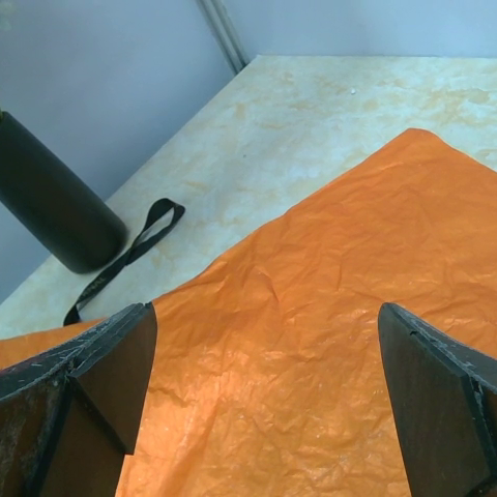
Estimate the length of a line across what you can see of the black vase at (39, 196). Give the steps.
Actual size: about 8.8 cm
Edge pixels: (18, 218), (69, 167)
Apparent size = sqrt((69 - 18)^2 + (218 - 167)^2) = 72 px
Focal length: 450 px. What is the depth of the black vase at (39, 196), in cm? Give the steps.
Depth = focal length * actual size / apparent size = 450 * 8.8 / 72 = 55.0 cm
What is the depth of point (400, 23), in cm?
62.9
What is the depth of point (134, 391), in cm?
12.5
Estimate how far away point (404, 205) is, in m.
0.47
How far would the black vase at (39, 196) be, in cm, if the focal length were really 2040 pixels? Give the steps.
Depth = focal length * actual size / apparent size = 2040 * 8.8 / 72 = 249.3 cm
